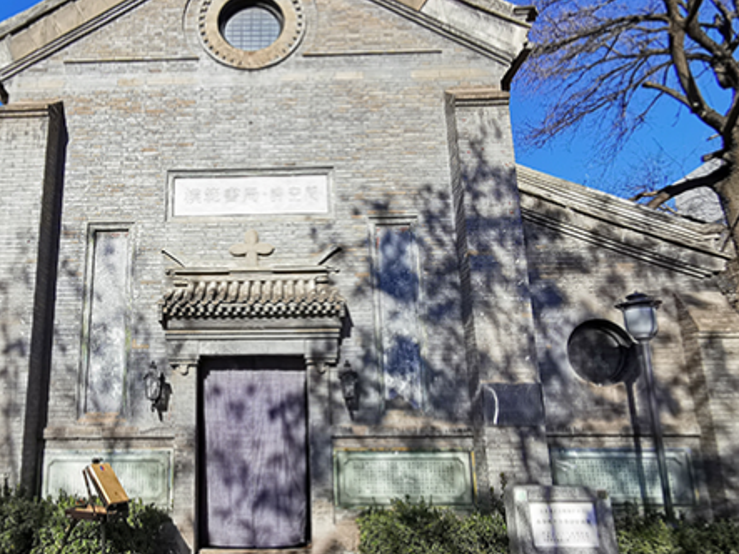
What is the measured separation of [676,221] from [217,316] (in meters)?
7.55

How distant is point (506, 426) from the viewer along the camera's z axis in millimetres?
9771

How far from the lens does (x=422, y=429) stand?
10.1 meters

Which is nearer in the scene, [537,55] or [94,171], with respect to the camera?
[94,171]

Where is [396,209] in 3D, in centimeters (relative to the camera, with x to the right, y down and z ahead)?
(41, -108, 1097)

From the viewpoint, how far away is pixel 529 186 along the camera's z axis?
38.1ft

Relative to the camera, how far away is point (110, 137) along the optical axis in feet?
35.7

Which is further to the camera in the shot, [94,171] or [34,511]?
[94,171]

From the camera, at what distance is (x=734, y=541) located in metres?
8.71

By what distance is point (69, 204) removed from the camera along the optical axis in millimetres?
10640

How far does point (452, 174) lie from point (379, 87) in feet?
6.31

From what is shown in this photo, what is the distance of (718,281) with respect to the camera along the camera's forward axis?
466 inches

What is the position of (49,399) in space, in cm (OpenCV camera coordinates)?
(-480, 183, 999)

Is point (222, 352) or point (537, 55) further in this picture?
point (537, 55)

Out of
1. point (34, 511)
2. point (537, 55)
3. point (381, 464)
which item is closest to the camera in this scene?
point (34, 511)

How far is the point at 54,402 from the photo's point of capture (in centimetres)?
996

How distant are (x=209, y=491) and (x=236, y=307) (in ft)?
9.08

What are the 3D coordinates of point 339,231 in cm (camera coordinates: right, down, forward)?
(-49, -73, 1081)

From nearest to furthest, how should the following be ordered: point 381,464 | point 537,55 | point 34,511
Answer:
point 34,511, point 381,464, point 537,55

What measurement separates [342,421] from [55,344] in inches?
177

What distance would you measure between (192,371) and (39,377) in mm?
2286

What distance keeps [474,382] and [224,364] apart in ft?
12.2

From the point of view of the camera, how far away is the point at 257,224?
10.7 m
